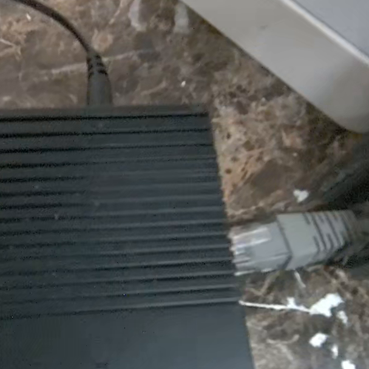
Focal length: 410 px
Input: Does the switch at (104, 333) fall at a range of less than 5 inches from the camera? Return a boolean.
Output: True
Input: Does the surface at (129, 207) fall at a range of less than 8 inches from the camera? Return a boolean.
Output: True
Input: Does the surface at (74, 150) fall at a range of less than 5.2 inches from the camera? Return a boolean.
Output: True
Input: Does the surface at (200, 46) fall at a range of less than 20 inches from the camera? Return a boolean.
Output: True
